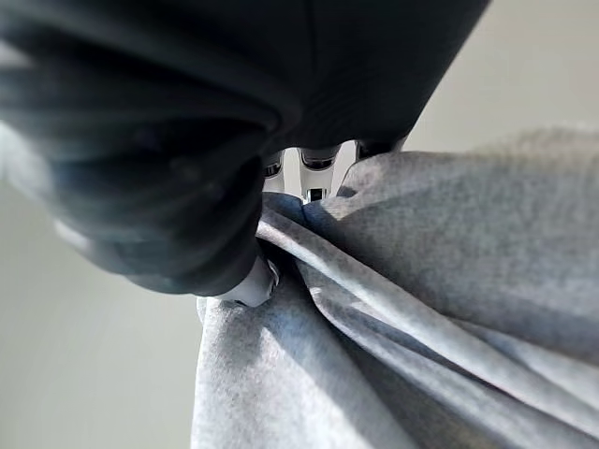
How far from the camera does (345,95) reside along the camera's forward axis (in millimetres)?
73

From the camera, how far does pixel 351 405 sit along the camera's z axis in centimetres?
9.7

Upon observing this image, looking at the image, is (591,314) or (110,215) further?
(591,314)

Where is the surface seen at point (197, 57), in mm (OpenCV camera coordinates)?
(-13, -28, 45)

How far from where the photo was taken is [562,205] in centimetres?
9.0

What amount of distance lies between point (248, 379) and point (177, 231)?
63 millimetres

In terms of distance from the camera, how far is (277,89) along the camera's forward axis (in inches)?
2.38

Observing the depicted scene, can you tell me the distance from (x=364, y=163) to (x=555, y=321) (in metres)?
0.078

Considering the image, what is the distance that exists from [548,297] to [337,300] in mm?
66

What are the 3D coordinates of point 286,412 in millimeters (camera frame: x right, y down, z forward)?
(1, 59, 100)

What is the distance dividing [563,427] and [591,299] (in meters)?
0.040

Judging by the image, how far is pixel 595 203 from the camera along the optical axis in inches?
3.39

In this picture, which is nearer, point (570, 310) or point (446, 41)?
point (446, 41)

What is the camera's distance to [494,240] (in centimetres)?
9.7

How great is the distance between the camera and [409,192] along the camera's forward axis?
102 millimetres

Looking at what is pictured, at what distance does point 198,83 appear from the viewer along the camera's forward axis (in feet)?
0.160

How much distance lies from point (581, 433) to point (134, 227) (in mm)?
135

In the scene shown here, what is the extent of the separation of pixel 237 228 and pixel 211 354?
0.163 ft

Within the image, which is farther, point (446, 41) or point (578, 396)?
point (578, 396)

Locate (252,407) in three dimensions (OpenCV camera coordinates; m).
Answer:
(-0.011, 0.057, 0.100)

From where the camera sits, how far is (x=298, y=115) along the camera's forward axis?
0.073 metres
